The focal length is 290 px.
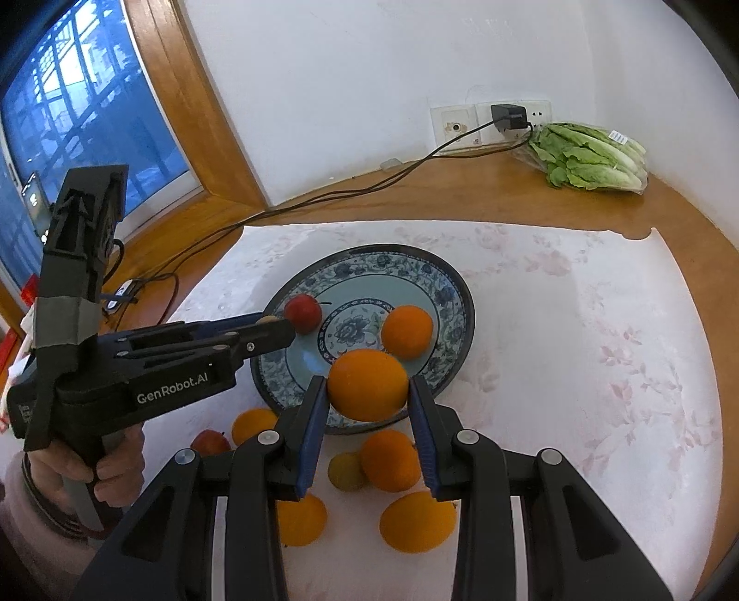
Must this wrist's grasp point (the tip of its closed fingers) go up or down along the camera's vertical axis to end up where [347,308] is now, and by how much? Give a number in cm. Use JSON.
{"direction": "up", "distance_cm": 3.8}

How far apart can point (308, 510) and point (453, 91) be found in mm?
582

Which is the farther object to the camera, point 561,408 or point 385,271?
point 385,271

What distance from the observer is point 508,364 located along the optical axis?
0.566 ft

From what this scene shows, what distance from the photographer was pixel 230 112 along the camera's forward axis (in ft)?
1.149

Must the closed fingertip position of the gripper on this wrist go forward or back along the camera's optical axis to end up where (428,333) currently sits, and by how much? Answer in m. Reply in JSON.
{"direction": "forward", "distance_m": 0.047}

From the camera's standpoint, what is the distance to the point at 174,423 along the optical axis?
207 millimetres

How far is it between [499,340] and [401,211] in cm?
23.1

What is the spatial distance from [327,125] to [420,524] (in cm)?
52.3

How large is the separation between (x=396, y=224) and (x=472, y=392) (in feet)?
0.734

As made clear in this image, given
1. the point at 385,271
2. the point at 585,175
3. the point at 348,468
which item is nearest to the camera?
the point at 348,468

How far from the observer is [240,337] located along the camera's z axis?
5.56 inches

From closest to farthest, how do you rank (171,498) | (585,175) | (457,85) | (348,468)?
(171,498)
(348,468)
(585,175)
(457,85)

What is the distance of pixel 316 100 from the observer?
1.216 ft

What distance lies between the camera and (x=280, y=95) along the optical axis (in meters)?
0.352

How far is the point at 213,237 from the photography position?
0.481m

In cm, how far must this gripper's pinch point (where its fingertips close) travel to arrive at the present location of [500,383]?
9.2

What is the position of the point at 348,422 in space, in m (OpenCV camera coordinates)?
(-0.013, 0.068, 0.162)

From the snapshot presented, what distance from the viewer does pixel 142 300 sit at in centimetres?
43.0

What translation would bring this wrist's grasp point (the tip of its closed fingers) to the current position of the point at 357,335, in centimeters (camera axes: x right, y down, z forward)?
(-1.1, -1.7, 8.9)

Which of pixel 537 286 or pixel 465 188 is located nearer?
pixel 537 286

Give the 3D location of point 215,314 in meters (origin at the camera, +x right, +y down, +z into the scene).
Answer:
(-0.180, 0.004, 0.298)

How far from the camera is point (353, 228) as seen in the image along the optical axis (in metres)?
0.349

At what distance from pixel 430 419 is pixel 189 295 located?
389mm

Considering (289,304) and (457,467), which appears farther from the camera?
(289,304)

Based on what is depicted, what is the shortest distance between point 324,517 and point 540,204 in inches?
15.01

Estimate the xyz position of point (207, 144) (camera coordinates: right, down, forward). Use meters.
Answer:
(-0.280, -0.285, 0.370)
